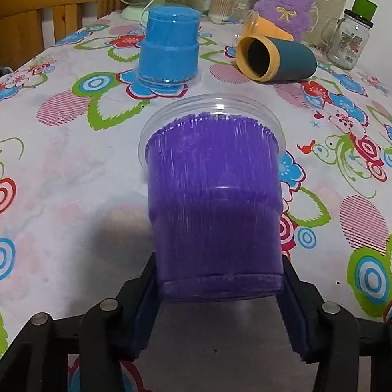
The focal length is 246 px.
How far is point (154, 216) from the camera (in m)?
0.095
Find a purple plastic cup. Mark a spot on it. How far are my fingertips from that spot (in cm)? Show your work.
Where the fingertips would meet: pixel (216, 258), depth ≈ 13.1 cm
Purple plastic cup: pixel (215, 204), depth ≈ 8.5 cm
Forward = object depth − fingertip depth = 8.5 − 13.1 = -4.6 cm
Right of the fingertips ≈ 0.0 cm
Down from the fingertips ≈ -3.1 cm
Straight-line distance = √(forward² + right² + down²) = √((-4.6)² + 0.0² + (-3.1)²) = 5.5 cm
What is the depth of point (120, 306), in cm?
7.5
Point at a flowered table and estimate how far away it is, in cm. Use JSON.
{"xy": [63, 171], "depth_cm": 14.9}
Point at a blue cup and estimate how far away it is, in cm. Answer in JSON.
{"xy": [171, 44], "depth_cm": 20.1}
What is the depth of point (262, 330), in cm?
11.5
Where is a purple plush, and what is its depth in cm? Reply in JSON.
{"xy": [282, 3], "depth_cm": 40.1}
